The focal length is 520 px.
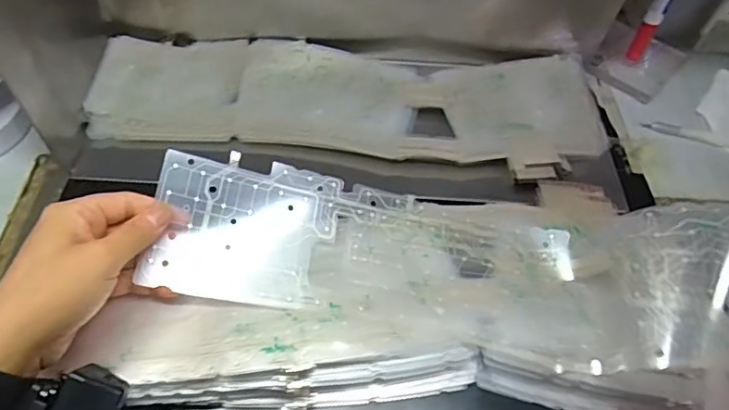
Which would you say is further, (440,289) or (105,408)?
(440,289)

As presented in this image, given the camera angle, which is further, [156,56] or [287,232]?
[156,56]

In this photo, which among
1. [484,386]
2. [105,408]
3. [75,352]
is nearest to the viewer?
[105,408]

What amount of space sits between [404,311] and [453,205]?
0.099m

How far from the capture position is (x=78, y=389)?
265 mm

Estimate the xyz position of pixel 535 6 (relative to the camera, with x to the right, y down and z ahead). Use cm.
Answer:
(15.5, -18.1, 48.9)

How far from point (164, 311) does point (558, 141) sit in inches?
13.91

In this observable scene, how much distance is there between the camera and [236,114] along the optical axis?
0.459 meters

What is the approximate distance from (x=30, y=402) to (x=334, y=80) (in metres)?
0.351

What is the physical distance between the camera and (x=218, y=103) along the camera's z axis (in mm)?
462

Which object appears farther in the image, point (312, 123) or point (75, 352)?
point (312, 123)

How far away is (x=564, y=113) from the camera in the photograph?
488 millimetres

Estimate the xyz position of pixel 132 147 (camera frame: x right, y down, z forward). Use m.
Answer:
(-0.209, -0.052, 0.455)

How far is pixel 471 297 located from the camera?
357mm

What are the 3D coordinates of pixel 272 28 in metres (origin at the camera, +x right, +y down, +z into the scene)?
(-0.090, -0.171, 0.500)

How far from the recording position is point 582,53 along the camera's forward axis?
0.524m

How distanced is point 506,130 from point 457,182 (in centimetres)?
7.2

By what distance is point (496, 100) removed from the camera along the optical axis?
495mm

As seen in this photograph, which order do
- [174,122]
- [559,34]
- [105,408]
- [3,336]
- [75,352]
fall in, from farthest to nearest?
1. [559,34]
2. [174,122]
3. [75,352]
4. [105,408]
5. [3,336]

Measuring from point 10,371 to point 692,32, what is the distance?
65.7cm

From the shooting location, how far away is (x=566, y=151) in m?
0.465

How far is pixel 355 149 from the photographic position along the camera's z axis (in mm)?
447

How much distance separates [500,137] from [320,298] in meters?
0.233
